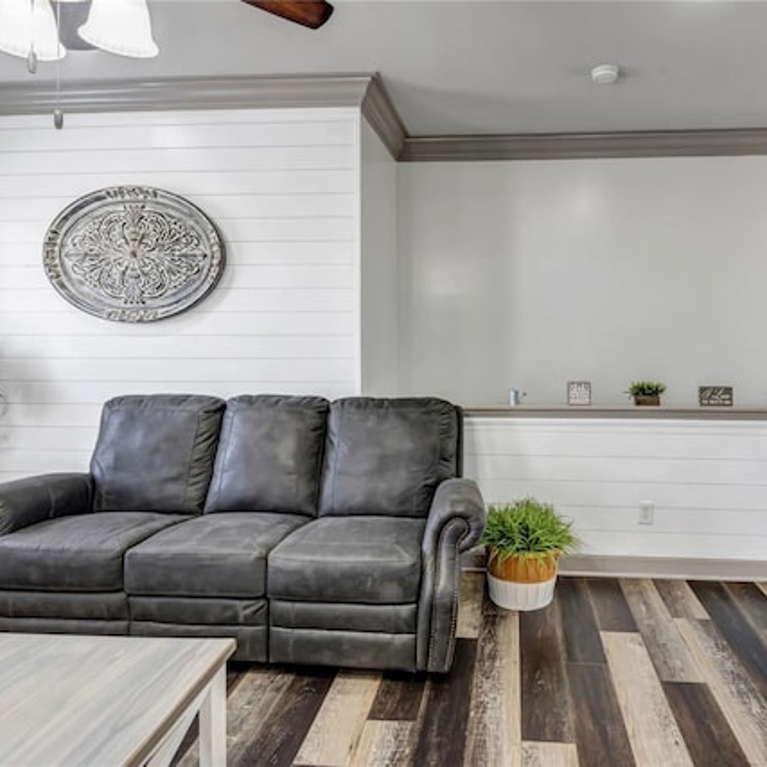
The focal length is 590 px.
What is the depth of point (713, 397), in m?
3.461
